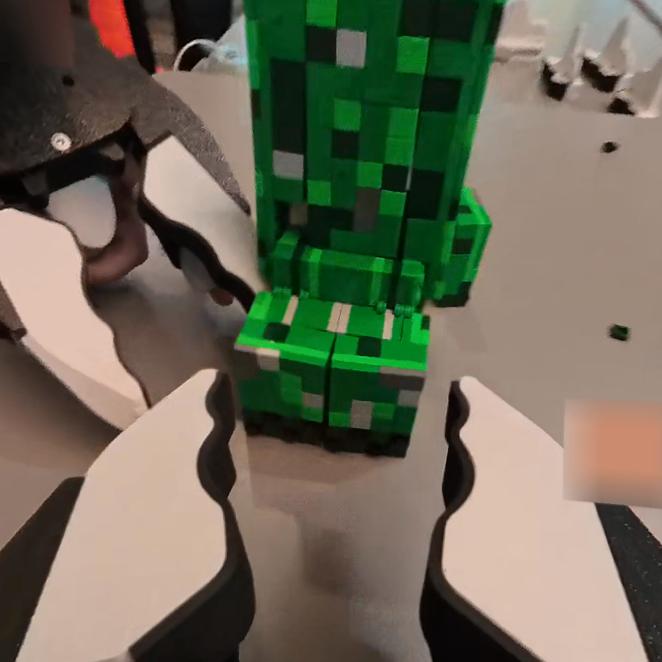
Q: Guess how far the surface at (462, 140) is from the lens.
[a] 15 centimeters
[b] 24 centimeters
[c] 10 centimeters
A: a
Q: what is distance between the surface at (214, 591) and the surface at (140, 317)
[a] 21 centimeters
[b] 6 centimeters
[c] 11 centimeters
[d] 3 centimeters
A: a
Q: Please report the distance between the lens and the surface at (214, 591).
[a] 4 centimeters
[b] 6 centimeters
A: b
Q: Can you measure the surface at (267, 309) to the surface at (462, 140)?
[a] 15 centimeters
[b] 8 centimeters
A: b
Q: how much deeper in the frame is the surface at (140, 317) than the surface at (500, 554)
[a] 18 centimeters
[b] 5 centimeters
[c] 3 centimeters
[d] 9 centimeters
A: a
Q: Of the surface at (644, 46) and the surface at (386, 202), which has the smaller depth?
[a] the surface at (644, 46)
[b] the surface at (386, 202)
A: b
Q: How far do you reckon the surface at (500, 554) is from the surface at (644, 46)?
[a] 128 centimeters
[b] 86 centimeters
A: b
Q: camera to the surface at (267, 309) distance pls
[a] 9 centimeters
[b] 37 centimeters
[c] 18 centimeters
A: c
